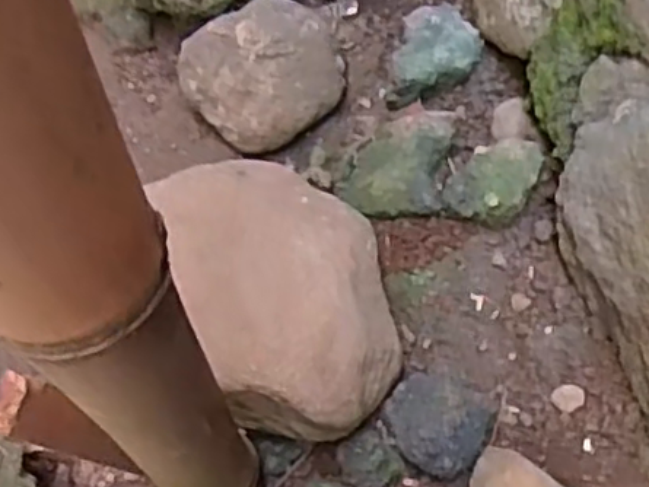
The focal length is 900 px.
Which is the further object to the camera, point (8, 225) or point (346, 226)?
point (346, 226)

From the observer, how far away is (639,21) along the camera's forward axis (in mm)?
586

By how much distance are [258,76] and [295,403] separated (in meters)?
0.30

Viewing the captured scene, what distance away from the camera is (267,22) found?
2.468ft

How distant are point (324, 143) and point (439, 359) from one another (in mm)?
229

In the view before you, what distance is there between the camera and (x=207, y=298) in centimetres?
62.5

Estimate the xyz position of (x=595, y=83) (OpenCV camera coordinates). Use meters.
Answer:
(0.194, -0.114, 0.643)

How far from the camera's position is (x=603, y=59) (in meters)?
0.64

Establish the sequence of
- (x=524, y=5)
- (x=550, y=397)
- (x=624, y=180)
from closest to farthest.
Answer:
(x=624, y=180), (x=550, y=397), (x=524, y=5)

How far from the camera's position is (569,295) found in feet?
2.20

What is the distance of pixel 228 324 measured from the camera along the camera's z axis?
2.002 ft

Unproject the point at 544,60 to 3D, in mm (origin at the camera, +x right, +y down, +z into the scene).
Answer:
(173, -143, 707)

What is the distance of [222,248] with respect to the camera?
0.65 m

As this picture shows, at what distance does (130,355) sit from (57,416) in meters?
0.17

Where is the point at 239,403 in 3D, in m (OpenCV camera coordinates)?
(-0.058, 0.109, 0.612)

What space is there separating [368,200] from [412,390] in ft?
0.59

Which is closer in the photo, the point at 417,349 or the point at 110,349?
the point at 110,349

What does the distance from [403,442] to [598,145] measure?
9.69 inches

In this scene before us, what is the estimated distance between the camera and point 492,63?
0.80m

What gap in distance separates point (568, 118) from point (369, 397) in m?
0.26

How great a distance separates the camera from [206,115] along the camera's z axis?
793 mm

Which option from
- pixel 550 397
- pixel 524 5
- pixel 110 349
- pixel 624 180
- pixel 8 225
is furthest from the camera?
pixel 524 5

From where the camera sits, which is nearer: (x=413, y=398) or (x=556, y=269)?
(x=413, y=398)
